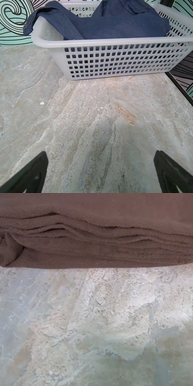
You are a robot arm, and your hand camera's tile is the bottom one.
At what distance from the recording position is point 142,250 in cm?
18.5

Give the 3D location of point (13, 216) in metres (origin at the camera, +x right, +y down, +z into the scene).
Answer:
(-0.067, -0.060, 0.198)

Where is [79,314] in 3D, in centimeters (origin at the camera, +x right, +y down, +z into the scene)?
(-1.2, 2.1, 19.4)

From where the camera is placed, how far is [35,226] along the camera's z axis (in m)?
0.196

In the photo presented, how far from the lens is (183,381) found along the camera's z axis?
139 millimetres

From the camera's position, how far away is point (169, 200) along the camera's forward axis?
0.208 meters

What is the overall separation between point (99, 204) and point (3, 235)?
9.6cm

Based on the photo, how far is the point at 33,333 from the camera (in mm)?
196

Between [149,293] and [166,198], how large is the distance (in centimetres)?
10.7

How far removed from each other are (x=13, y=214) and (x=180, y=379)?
0.189 metres

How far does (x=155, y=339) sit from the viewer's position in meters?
0.161

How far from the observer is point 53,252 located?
0.722ft

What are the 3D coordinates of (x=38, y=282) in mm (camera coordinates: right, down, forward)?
(-54, -7, 226)

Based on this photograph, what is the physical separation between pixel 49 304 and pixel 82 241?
2.53 inches

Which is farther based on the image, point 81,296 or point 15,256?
point 15,256

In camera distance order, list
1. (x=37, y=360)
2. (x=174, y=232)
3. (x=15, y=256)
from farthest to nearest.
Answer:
(x=15, y=256), (x=37, y=360), (x=174, y=232)

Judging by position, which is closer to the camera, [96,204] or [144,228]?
[144,228]

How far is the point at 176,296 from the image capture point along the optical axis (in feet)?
0.577

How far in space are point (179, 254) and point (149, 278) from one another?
37 millimetres

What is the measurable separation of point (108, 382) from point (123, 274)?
0.095m

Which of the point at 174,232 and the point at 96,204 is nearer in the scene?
the point at 174,232

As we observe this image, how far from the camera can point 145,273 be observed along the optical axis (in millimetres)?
199

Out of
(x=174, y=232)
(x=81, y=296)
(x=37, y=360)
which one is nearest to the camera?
(x=174, y=232)
